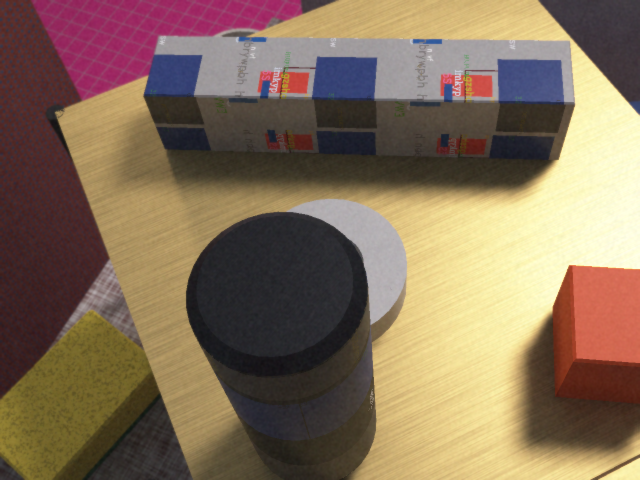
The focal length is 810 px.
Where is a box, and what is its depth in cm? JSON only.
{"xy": [363, 96], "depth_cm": 37.7}
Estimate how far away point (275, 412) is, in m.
0.248
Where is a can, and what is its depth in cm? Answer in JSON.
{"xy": [290, 340], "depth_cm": 22.1}
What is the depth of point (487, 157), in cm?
40.7
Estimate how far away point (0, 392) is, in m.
1.174
